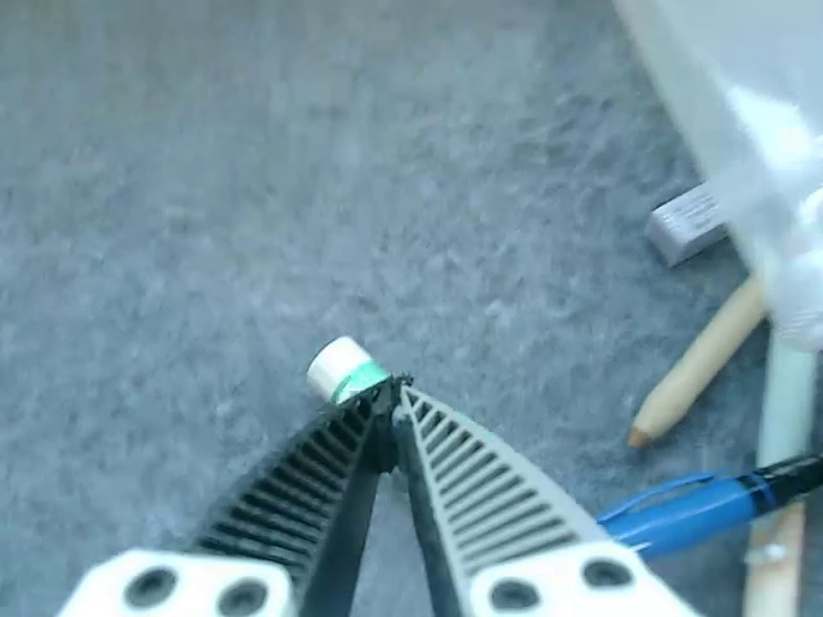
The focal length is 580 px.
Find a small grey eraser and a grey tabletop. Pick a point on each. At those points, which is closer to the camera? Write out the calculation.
Small grey eraser: at (686, 224), depth: about 20.0 cm
Grey tabletop: at (194, 194), depth: about 23.1 cm
Depths: 20.0 < 23.1
Closer: small grey eraser
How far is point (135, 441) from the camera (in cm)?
19.9
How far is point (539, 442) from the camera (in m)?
0.185
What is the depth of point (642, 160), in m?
0.215
